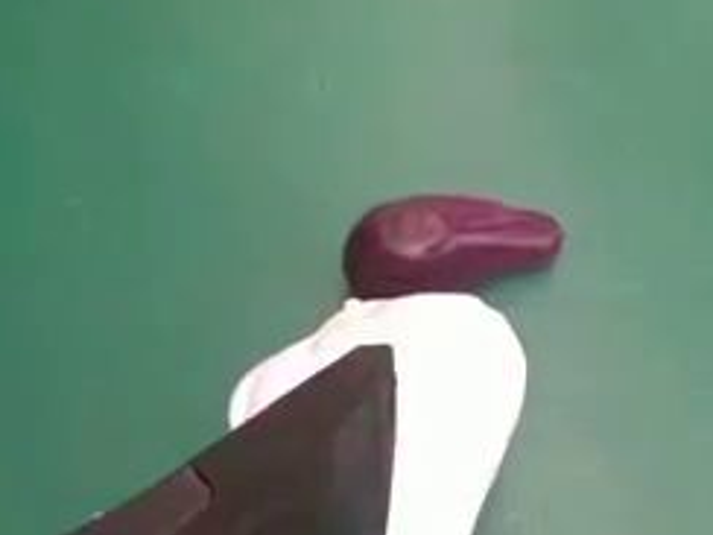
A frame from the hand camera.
The estimated depth of the surface at x=378, y=410 from the camera is 9.1 cm.
Of the two, the surface at x=498, y=507 and the surface at x=293, y=229, the one nearest the camera is the surface at x=498, y=507.
A string stretched from the surface at x=293, y=229 to the surface at x=568, y=513 would measure 10.3 cm.
The surface at x=533, y=361 has a depth from the camera of 23.6 cm.
The range from the camera to the surface at x=147, y=220 is 26.3 cm.
In camera coordinates, the surface at x=568, y=445 has a depth of 22.4 cm.
